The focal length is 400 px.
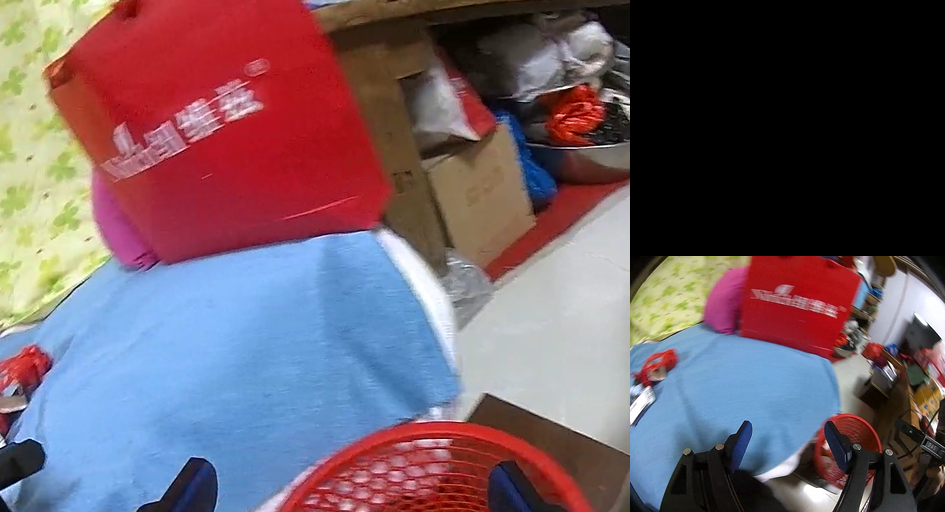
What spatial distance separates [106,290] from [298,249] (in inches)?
17.08

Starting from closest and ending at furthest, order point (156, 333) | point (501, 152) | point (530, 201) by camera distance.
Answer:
1. point (156, 333)
2. point (501, 152)
3. point (530, 201)

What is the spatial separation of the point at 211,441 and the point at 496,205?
2.742 feet

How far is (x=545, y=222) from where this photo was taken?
96.5 centimetres

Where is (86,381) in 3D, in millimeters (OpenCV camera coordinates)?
(-284, 136, 418)

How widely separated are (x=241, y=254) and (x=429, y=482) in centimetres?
33.0

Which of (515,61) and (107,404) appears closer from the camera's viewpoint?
(107,404)

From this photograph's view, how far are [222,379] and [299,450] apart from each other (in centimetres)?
8.9

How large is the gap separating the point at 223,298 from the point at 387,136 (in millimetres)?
394

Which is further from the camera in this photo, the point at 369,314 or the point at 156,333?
the point at 156,333

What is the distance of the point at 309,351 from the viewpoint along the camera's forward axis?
312mm

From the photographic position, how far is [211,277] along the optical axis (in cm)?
47.2

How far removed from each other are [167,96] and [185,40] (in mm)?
60

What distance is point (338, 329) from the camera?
0.323 meters

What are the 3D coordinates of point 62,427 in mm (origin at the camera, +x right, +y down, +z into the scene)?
(-297, 175, 365)

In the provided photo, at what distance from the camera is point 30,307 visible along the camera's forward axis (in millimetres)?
925

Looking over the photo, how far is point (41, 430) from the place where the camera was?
15.02 inches

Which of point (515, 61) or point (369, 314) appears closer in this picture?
point (369, 314)

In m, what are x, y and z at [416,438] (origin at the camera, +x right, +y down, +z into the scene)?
(0.075, 0.133, 0.268)

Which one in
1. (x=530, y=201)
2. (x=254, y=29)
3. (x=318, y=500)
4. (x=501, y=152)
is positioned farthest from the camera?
(x=530, y=201)

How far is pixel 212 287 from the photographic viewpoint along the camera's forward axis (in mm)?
450

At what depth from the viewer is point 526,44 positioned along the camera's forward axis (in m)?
0.836

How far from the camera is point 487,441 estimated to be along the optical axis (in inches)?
9.38
